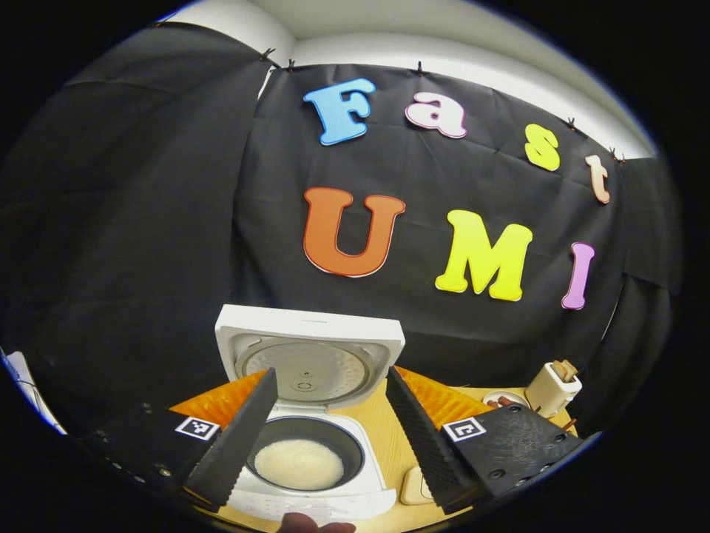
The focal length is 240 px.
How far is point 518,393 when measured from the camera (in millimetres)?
556

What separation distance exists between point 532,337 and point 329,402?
2.470ft

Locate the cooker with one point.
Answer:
[312, 451]

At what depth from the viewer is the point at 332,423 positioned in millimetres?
295

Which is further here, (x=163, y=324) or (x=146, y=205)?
(x=163, y=324)

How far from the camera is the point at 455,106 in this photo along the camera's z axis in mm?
576

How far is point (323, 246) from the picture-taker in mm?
694

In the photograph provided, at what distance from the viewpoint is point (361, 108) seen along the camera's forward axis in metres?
0.617

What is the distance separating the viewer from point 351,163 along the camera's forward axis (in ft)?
2.153

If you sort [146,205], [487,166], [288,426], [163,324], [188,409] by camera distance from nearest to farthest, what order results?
[188,409], [288,426], [146,205], [163,324], [487,166]

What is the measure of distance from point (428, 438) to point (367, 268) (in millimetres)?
624

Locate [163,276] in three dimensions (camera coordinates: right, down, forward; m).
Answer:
(-0.530, 0.030, 0.495)

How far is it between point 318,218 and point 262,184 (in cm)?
22.9

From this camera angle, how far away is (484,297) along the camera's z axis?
66.0 cm

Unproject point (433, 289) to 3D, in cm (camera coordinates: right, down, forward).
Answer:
(23.6, 7.8, 67.5)

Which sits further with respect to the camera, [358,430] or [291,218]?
[291,218]

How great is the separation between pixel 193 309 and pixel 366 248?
22.74 inches

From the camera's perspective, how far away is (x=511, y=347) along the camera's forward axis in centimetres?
66.1
